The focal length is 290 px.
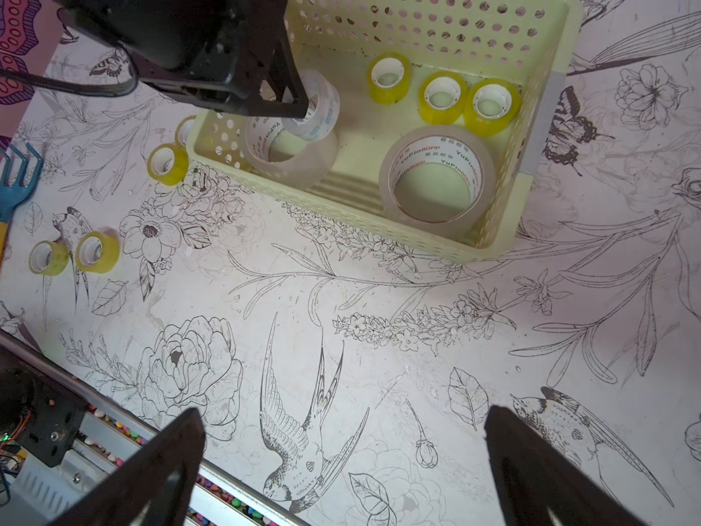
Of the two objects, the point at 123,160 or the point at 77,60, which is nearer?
the point at 123,160

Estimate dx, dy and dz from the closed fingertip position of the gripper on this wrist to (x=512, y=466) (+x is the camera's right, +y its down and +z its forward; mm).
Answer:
(47, 5, -10)

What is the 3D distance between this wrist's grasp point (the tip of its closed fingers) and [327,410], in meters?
0.215

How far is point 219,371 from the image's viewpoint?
1.054 feet

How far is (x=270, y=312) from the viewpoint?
321mm

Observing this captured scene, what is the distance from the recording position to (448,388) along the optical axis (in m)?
0.274

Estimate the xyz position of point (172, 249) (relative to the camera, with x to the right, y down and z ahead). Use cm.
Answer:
(-22.0, -1.6, 36.1)

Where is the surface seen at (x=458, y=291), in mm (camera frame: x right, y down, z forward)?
(103, 25, 286)

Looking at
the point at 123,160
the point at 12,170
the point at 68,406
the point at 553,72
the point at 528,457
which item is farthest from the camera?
the point at 12,170

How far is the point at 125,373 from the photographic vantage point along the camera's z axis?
34.4 centimetres

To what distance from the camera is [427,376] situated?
279 millimetres

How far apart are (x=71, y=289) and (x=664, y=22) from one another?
0.725 meters

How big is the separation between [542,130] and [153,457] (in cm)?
27.0

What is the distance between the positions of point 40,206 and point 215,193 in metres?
0.287

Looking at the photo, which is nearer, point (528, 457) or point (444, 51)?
point (528, 457)

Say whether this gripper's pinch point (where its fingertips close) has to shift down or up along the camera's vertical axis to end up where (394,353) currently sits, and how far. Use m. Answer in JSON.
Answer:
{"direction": "down", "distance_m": 0.032}

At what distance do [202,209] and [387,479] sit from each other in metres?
0.339

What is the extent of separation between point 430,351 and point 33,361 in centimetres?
49.0

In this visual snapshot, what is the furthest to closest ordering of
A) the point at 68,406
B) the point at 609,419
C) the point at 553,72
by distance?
the point at 68,406 > the point at 609,419 > the point at 553,72

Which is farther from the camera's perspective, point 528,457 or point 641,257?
point 641,257

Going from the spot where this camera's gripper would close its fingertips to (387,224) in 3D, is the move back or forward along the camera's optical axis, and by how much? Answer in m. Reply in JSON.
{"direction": "forward", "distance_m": 0.130}

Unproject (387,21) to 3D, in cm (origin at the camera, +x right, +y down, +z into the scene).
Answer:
(3.8, -23.3, 30.3)

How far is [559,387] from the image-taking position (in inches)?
10.12

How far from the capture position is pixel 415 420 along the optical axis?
0.902 ft

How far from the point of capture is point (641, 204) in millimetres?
268

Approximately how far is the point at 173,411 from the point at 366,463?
0.707ft

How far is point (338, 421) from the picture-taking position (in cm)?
28.8
